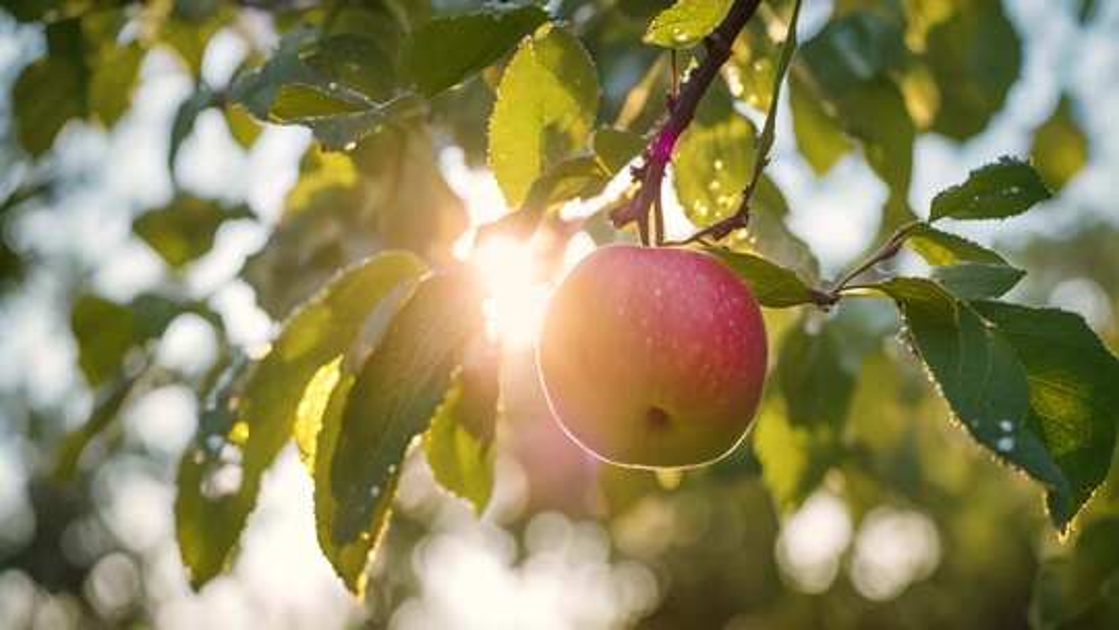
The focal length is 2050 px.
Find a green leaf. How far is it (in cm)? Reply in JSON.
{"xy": [272, 407], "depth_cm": 65.9}
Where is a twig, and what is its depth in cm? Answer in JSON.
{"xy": [873, 260], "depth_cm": 57.9}
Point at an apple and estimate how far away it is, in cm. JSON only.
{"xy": [653, 357], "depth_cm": 57.4}
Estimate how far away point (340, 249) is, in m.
0.807
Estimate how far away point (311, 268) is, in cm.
80.3
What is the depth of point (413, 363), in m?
0.592
